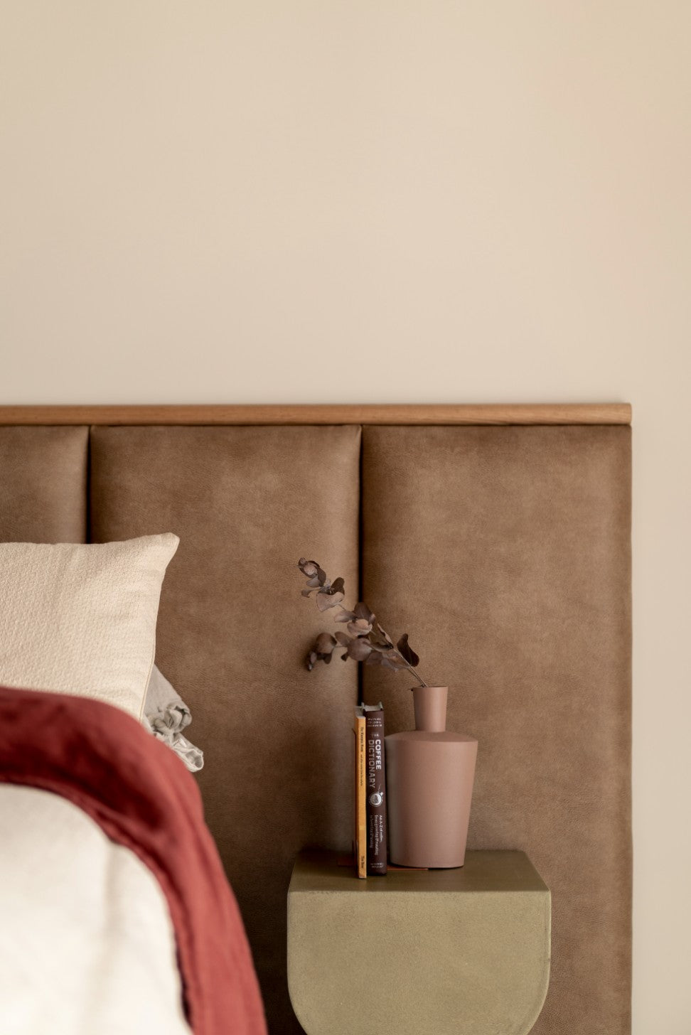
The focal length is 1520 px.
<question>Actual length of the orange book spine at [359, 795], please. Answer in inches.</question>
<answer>8 inches</answer>
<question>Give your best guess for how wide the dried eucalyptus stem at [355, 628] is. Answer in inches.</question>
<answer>4 inches</answer>
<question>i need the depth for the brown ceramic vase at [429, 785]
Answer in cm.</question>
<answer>186 centimetres</answer>
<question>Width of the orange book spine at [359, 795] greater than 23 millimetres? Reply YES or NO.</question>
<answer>NO</answer>
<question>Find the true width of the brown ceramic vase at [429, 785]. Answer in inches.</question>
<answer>4 inches</answer>
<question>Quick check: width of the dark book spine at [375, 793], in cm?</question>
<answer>2 centimetres</answer>
